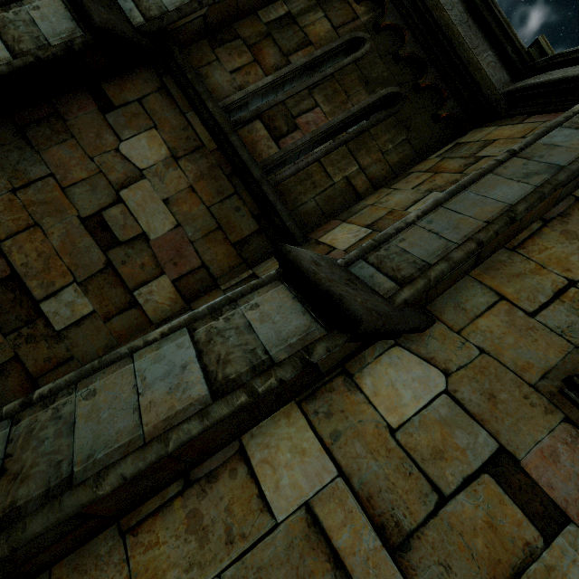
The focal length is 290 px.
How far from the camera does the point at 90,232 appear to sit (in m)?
3.42

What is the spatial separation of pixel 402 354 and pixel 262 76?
4156 mm

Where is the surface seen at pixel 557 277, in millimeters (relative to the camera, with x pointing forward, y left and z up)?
(2223, -2059, 94)

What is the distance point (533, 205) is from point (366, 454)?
2.26 meters

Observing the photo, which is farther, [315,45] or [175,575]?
[315,45]

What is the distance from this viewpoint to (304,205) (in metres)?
4.02

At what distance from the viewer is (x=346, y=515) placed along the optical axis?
5.42 feet

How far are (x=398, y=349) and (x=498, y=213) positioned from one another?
1.38m

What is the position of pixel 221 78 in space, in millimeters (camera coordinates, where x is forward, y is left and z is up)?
(3998, 943, 2917)

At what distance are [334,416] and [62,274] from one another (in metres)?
3.35

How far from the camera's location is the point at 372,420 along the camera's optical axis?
1922mm

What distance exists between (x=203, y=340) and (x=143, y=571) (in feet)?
4.35

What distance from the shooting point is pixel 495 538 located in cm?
152

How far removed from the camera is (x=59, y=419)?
1753 millimetres

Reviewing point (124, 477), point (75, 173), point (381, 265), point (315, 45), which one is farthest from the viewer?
point (315, 45)

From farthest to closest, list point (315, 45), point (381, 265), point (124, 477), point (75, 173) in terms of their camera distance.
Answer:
point (315, 45) → point (75, 173) → point (381, 265) → point (124, 477)

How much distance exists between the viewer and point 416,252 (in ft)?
7.64

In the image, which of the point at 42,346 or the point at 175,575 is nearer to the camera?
the point at 175,575

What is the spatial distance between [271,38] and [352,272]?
3.94 metres

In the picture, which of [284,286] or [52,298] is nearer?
[284,286]

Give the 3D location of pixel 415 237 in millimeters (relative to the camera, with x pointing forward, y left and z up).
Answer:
(2443, -1065, 439)

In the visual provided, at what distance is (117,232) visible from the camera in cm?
348

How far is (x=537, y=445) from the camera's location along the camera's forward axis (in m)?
1.70
